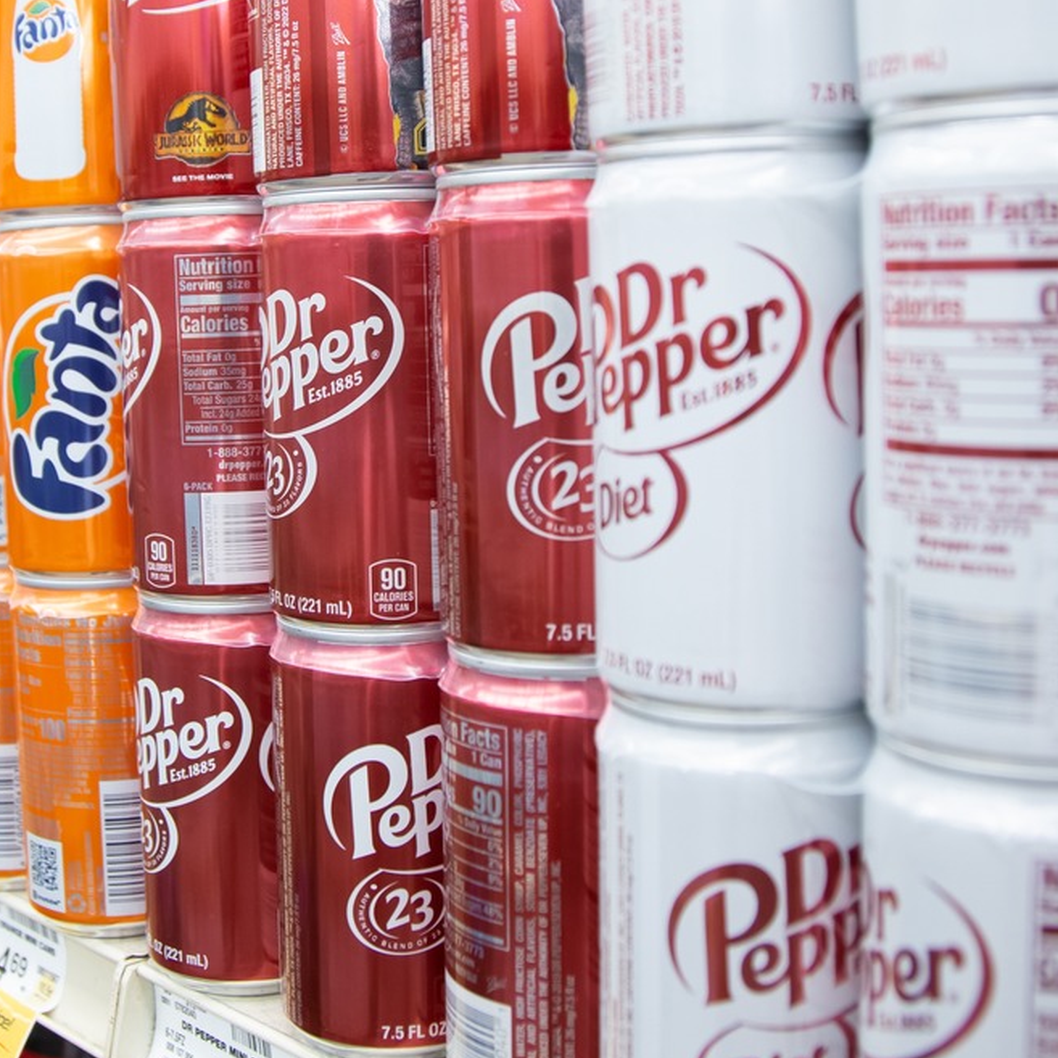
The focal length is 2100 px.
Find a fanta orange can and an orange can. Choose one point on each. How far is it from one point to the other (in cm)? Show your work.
Fanta orange can: pixel (63, 390), depth: about 59.6 cm
Orange can: pixel (49, 36), depth: about 58.9 cm
Gap across the image: about 10.0 cm
Depth gap = 59.6 - 58.9 = 0.7 cm
Distance = sqrt(gap across the image^2 + depth gap^2) = sqrt(10.0^2 + 0.7^2) = 10.0 cm
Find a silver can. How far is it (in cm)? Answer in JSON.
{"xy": [728, 416], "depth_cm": 38.8}
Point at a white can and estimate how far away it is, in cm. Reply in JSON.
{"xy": [1045, 427], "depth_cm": 34.6}
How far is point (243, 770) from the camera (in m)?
0.549
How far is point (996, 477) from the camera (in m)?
0.350
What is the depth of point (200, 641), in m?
0.545
